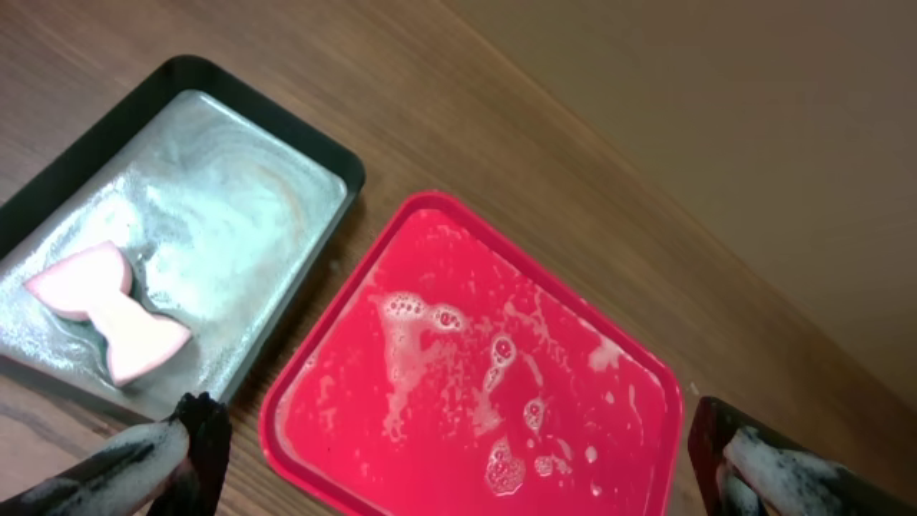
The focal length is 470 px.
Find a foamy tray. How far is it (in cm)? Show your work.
Location: (198, 179)
Edges: (65, 385), (249, 88)
Span in the image = sqrt((249 - 65)^2 + (385 - 88)^2) = 349 px
Actual span: about 26.5 cm
Distance from the camera = focal length * actual span / span in the image = 470 * 26.5 / 349 = 35.7 cm
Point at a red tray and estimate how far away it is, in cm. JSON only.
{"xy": [469, 400], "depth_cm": 43.8}
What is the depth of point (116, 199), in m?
0.358
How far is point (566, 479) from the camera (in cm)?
45.8
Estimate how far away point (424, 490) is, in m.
0.393
